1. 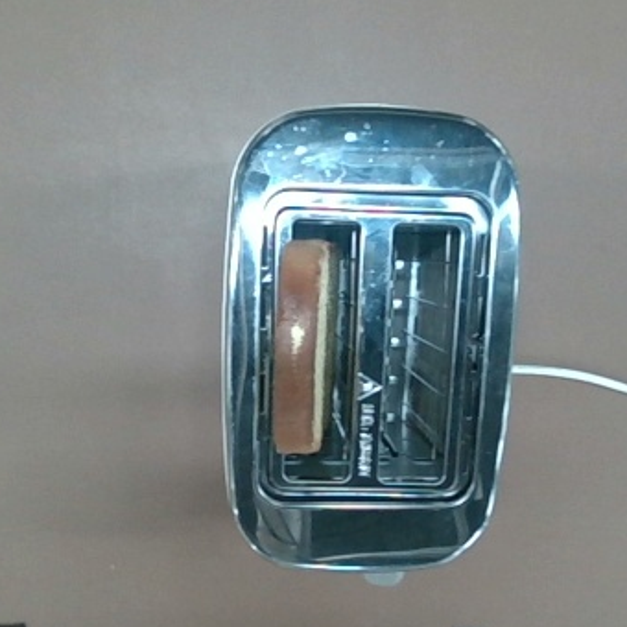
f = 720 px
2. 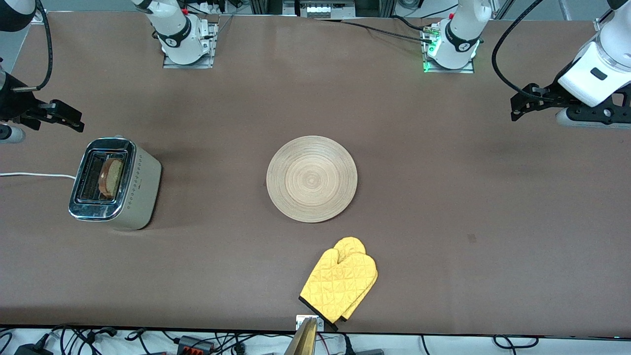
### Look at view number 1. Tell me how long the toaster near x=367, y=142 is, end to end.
24.8 cm

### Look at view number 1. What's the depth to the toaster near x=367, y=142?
35.9 cm

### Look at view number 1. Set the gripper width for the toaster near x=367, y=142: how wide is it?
15.3 cm

